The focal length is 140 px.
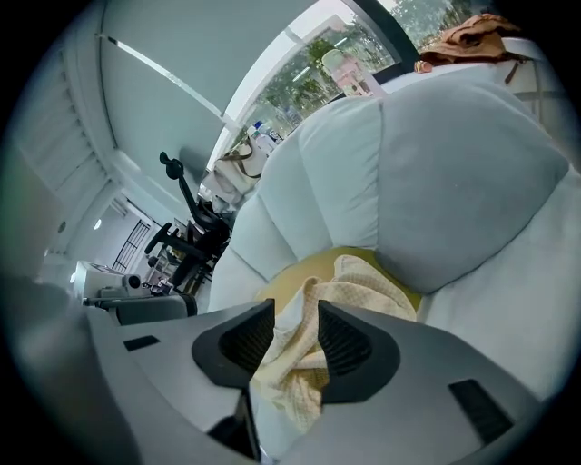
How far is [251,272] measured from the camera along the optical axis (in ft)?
1.57

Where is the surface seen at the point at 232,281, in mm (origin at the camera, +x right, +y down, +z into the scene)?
(-213, 166, 449)

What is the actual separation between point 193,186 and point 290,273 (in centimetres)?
146.9

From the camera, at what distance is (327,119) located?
0.807 feet

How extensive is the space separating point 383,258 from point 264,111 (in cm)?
115.4

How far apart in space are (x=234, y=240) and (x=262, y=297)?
27.4cm

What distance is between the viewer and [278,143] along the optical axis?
60.1cm

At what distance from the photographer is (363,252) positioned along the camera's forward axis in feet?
0.92

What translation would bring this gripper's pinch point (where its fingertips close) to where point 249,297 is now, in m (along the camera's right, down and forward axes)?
(-0.134, 0.147, 0.301)

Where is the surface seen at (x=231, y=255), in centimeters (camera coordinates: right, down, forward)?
(-25.5, 8.5, 53.2)

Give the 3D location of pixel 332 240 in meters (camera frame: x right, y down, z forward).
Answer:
(0.104, 0.013, 0.351)

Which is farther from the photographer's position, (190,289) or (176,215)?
(190,289)

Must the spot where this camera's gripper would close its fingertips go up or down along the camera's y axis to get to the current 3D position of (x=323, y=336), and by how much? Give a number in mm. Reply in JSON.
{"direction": "down", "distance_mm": 29}

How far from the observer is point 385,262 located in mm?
232

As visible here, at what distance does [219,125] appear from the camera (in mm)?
625

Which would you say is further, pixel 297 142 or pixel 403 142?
pixel 297 142

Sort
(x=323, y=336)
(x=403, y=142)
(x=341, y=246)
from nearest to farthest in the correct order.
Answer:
(x=323, y=336) < (x=403, y=142) < (x=341, y=246)

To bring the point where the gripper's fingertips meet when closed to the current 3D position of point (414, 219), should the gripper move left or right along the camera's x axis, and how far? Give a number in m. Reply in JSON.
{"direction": "right", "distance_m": 0.168}

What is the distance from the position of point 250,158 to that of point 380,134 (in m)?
0.64

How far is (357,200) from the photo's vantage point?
0.25m

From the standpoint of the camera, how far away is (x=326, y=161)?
27.6cm

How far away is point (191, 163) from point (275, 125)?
2.550 ft

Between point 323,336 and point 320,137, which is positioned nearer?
point 323,336

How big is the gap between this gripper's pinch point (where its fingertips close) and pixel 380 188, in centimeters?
22.8

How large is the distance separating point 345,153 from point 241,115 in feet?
3.48

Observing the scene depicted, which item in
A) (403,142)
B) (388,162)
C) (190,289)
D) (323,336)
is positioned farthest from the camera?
(190,289)

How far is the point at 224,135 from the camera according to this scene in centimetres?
97.9
